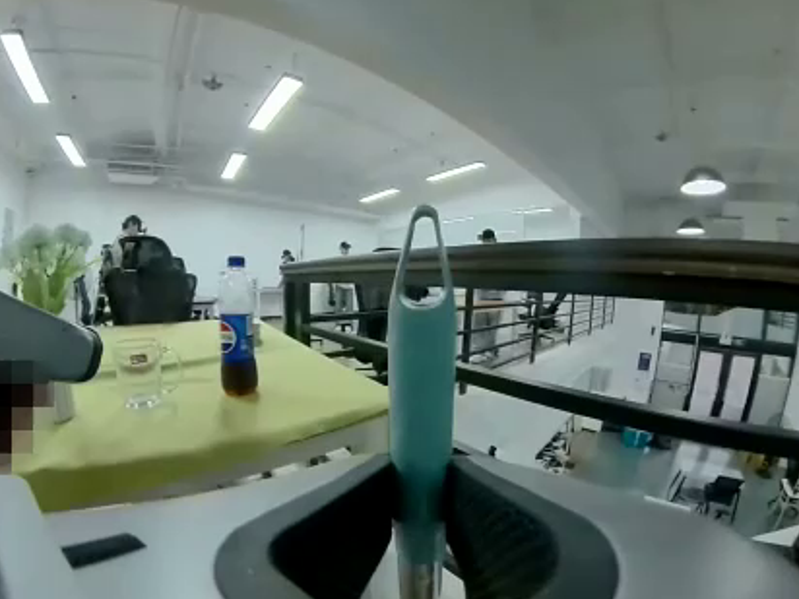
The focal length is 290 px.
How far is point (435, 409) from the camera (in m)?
0.084
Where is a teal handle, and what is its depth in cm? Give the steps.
Pixel: (421, 328)
Edge pixels: (390, 383), (452, 383)
Apparent size = 452 - 390 = 62 px
Real size ≈ 1.9 cm
Distance from the camera = focal length * real size / apparent size = 290 * 1.9 / 62 = 8.9 cm
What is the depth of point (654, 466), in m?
4.194
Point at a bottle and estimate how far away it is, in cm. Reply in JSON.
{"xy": [237, 311], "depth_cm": 42.1}
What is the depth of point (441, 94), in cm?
164.5
